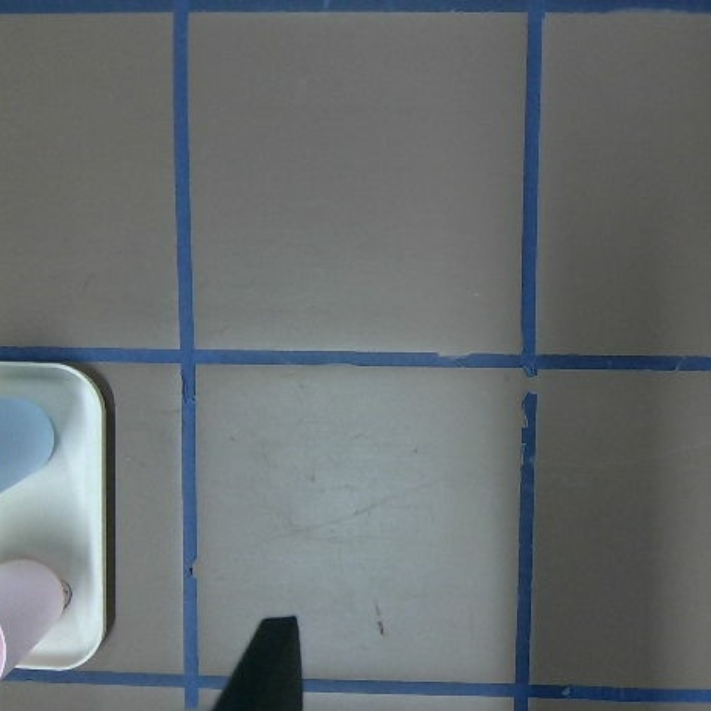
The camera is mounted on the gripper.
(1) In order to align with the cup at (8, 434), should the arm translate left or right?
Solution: My answer: left.
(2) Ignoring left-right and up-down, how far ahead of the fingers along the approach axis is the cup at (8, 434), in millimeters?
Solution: About 286mm along the axis.
